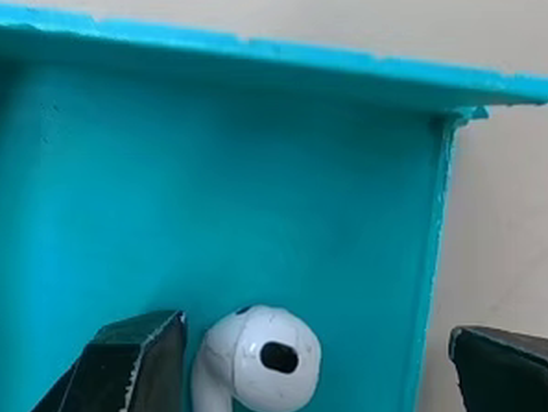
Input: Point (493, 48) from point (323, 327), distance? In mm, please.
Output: Roughly 51 millimeters
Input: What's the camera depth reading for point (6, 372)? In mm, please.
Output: Roughly 104 millimeters
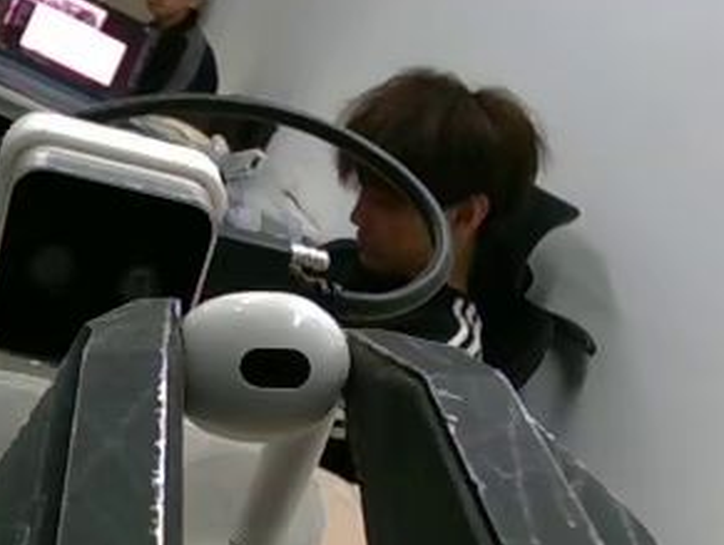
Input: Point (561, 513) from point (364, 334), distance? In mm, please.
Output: Roughly 39 millimeters
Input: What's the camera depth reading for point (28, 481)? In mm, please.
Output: Roughly 66 millimeters
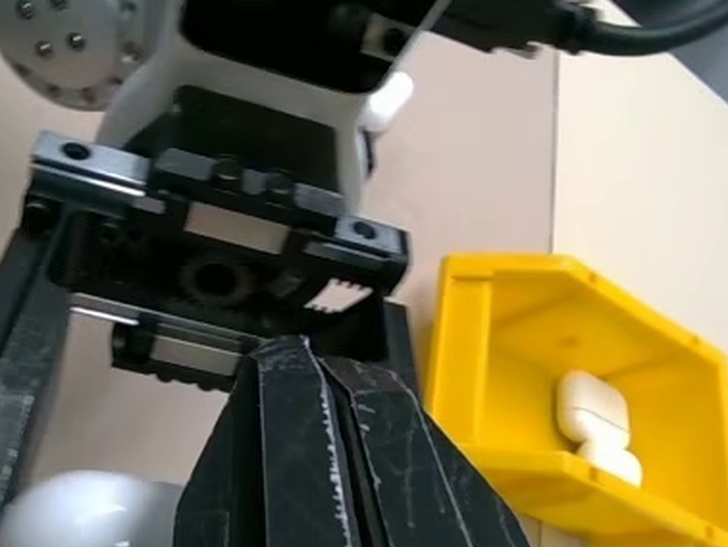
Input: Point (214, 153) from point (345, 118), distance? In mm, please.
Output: Roughly 27 millimeters
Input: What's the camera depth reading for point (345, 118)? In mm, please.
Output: Roughly 155 millimeters
